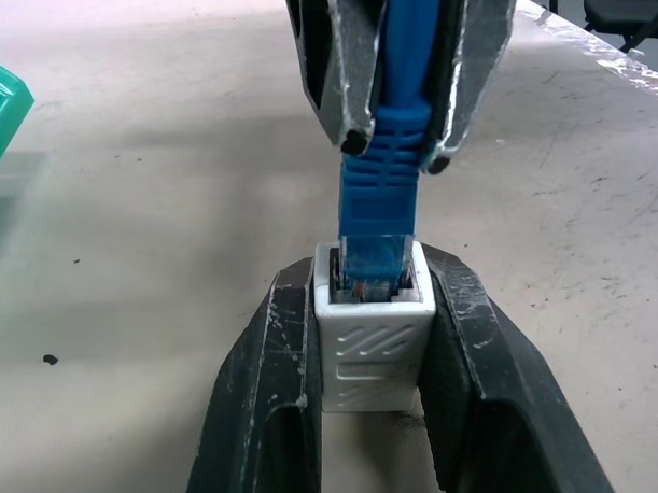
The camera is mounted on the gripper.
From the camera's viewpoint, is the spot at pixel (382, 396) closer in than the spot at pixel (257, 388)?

Nope.

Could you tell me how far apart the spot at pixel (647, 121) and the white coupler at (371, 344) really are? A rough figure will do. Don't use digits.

Seven inches.

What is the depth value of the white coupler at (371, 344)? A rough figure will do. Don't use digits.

Three inches.

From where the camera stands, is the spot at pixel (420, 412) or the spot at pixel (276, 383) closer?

The spot at pixel (276, 383).

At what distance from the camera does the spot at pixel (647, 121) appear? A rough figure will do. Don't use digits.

Seven inches.

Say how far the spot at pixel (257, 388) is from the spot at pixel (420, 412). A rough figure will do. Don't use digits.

Two inches.

